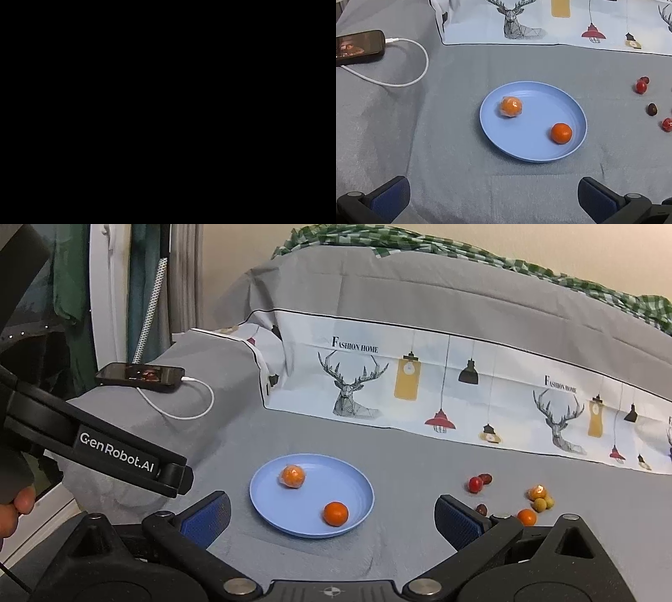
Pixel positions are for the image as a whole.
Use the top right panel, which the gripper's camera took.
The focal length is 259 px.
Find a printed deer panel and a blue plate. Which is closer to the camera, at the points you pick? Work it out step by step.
Printed deer panel: pixel (517, 13), depth ~ 74.4 cm
Blue plate: pixel (524, 148), depth ~ 44.8 cm
Comparison: 44.8 < 74.4
Closer to the camera: blue plate
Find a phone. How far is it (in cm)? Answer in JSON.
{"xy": [338, 51], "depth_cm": 34.1}
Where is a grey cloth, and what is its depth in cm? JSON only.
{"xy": [469, 197], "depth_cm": 38.4}
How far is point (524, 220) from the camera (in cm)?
36.2
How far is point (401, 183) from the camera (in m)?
0.126
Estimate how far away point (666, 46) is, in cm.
73.3
